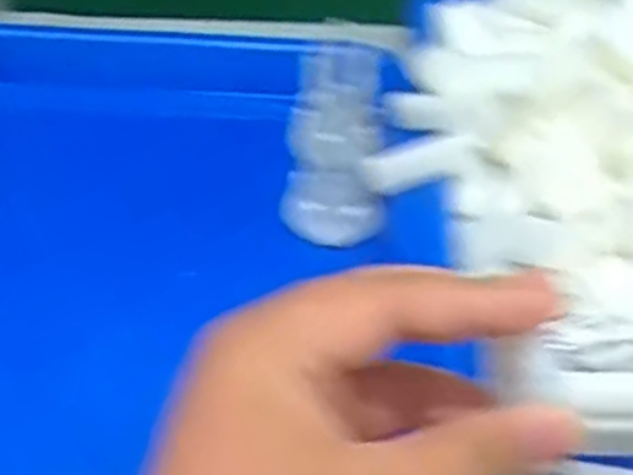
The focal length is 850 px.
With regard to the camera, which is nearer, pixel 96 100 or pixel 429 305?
pixel 429 305

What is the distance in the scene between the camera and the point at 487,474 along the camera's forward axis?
8.48 inches

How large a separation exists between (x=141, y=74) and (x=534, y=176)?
0.651 feet

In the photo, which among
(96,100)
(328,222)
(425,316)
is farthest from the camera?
(96,100)

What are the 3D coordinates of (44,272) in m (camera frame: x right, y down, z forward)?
(-0.126, 0.016, 0.398)

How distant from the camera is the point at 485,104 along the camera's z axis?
385 millimetres

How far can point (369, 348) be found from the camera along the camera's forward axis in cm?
22.3

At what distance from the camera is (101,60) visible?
1.387 ft

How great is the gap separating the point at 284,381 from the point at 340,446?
21 millimetres

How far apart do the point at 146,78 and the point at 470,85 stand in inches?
6.32

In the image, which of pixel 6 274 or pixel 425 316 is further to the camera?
pixel 6 274

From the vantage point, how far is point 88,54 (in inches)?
16.63

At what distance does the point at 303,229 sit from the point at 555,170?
0.118m

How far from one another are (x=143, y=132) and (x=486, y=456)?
26.8cm

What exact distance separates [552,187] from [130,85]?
21.0cm

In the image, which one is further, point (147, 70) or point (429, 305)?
point (147, 70)

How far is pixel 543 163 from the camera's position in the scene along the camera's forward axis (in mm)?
385

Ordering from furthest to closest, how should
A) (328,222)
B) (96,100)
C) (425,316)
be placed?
(96,100)
(328,222)
(425,316)

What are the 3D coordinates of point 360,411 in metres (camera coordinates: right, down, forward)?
(0.014, 0.053, 0.261)

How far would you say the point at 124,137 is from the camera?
0.421m

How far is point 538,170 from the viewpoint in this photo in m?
0.386

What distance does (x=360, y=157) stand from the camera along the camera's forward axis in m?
0.387

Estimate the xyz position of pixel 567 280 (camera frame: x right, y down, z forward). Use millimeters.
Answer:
(105, 18, 356)
